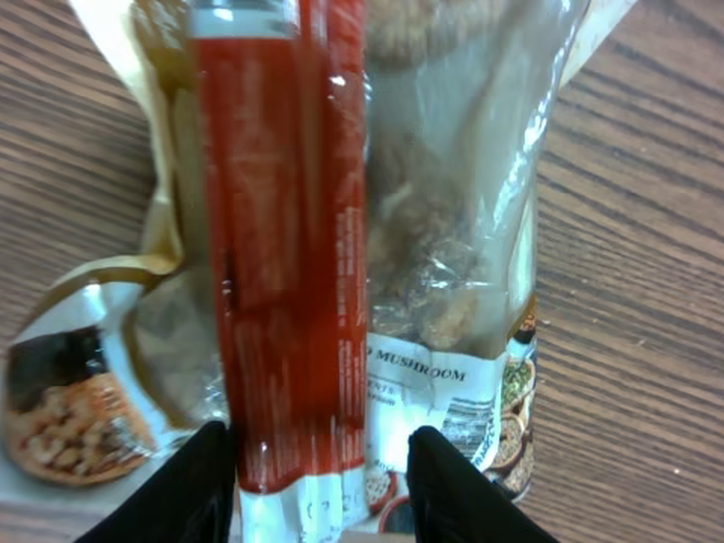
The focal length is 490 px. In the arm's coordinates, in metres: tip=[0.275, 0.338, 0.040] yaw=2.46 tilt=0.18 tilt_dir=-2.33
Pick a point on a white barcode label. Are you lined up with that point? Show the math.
White barcode label: pixel (432, 389)
Where the gripper would land: (324, 449)
Error right in the image: about 0.023 m
Error up in the image: about 0.005 m
Image right, in the arm's axes = (cos(yaw), sin(yaw)) = (cos(2.46), sin(2.46)) = (-0.777, 0.630)
Image up, in the arm's axes = (-sin(yaw), cos(yaw)) = (-0.630, -0.777)
Move = error right * image right + error up * image up = 0.023 * (-0.777, 0.630) + 0.005 * (-0.630, -0.777) = (-0.021, 0.011) m
New position = tip + move = (0.275, 0.338) + (-0.021, 0.011) = (0.254, 0.349) m
Length of the move = sqrt((-0.021)^2 + 0.011^2) = 0.024 m
Lined up (within 0.02 m)? 0.024 >= 0.02, so no
